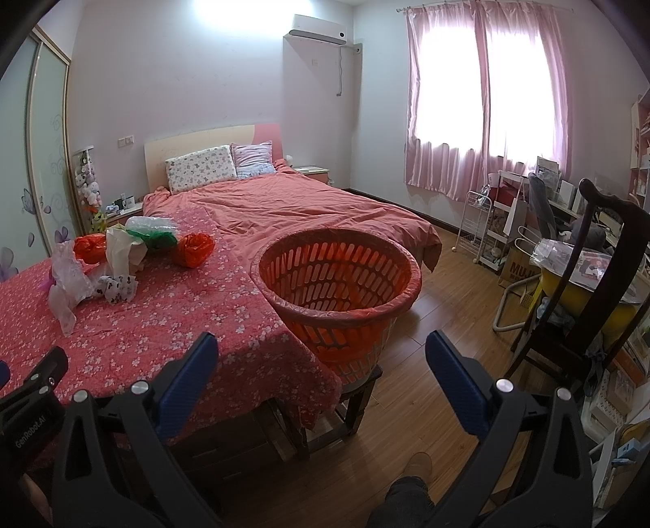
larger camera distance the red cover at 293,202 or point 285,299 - The red cover at 293,202.
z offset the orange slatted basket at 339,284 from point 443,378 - 49.6 centimetres.
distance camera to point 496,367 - 95.5 centimetres.
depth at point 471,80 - 155.6 centimetres.
